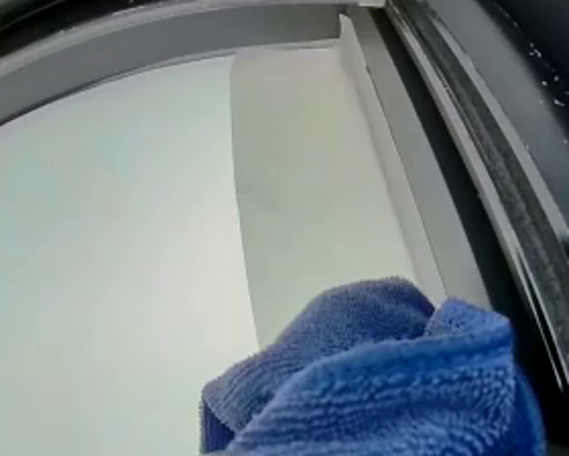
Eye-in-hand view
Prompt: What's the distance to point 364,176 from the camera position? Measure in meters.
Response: 0.165 m.

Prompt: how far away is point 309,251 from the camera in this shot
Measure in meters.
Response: 0.149 m.

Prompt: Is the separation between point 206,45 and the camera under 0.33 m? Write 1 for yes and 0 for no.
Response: 1

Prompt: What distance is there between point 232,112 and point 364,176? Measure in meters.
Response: 0.090 m.

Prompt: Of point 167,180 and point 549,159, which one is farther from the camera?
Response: Point 167,180.

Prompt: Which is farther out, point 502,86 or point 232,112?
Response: Point 232,112.

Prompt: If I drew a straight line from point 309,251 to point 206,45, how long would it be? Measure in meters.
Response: 0.164 m.

